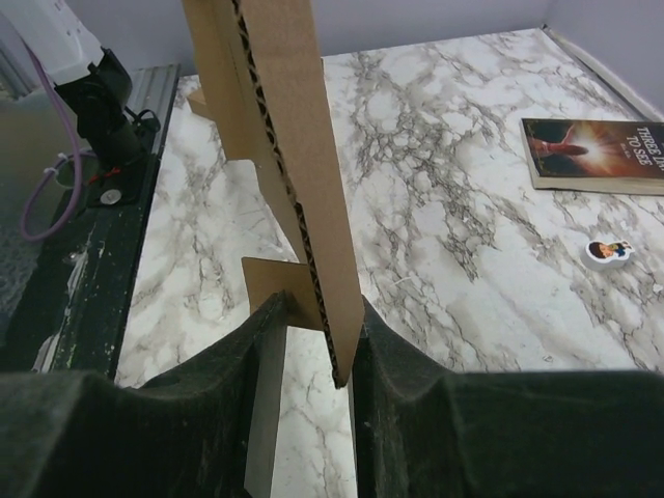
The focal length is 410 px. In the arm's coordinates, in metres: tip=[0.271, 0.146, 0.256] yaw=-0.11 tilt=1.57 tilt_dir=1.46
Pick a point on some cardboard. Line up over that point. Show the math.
Cardboard: at (268, 35)
Going straight down, the gripper lands at: (315, 301)
Offset right in the picture ~ -0.002 m
Offset up in the picture ~ 0.005 m
Picture right, in the arm's axes = (cos(yaw), sin(yaw)) = (cos(-0.11), sin(-0.11)) = (0.994, -0.110)
Picture up, in the arm's axes = (-sin(yaw), cos(yaw)) = (0.110, 0.994)
Move = offset right * picture right + offset up * picture up = -0.002 * (0.994, -0.110) + 0.005 * (0.110, 0.994) = (-0.001, 0.005) m
Target = tip + move = (0.271, 0.146) + (-0.001, 0.005) = (0.270, 0.151) m
Length of the move = sqrt((-0.001)**2 + 0.005**2) = 0.005 m
Lined up before the move (within 0.02 m)? 0.005 < 0.02, so yes
